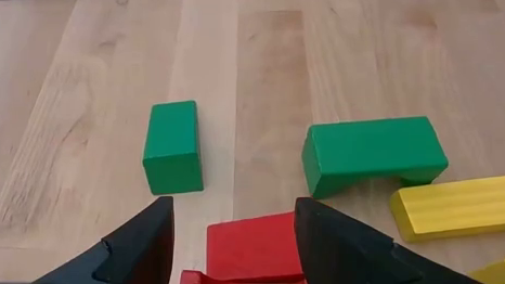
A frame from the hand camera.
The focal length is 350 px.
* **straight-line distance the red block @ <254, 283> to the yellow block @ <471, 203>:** 4.4 inches.
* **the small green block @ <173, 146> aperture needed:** 1.2 inches.
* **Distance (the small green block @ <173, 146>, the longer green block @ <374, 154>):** 4.0 inches.
